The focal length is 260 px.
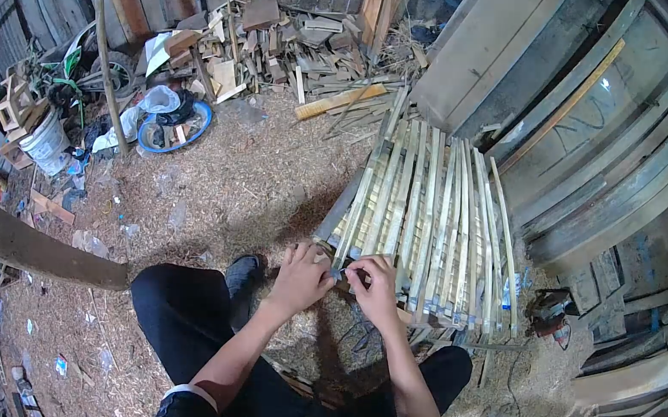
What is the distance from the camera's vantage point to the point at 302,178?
101.2cm

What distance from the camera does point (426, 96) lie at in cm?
119.8

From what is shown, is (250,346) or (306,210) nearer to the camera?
(250,346)

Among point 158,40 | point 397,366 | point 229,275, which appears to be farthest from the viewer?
point 158,40

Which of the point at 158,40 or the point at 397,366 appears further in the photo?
the point at 158,40

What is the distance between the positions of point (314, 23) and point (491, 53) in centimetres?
96.3

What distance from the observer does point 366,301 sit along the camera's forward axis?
435 mm

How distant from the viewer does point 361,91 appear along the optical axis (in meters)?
1.217

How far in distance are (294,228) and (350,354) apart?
0.479 m

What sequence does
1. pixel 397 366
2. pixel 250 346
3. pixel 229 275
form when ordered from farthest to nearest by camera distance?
pixel 229 275, pixel 397 366, pixel 250 346

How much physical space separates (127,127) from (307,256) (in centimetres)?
127.2

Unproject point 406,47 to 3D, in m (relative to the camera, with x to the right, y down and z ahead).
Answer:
(0.435, -0.956, 1.306)

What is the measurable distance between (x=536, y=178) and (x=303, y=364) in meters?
1.154

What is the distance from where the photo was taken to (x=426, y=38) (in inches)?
48.18

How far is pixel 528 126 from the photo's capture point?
2.791 ft

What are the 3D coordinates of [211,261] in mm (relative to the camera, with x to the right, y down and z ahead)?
(-421, 179, 821)

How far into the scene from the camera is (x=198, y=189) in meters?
0.969

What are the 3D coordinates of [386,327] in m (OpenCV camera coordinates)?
(0.088, 0.198, 0.401)

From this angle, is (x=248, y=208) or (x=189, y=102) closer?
(x=248, y=208)

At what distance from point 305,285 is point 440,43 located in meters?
1.446

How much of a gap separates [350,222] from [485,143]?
0.865 m

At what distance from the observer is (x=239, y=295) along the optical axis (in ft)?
2.329

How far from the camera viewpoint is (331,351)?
74.7cm
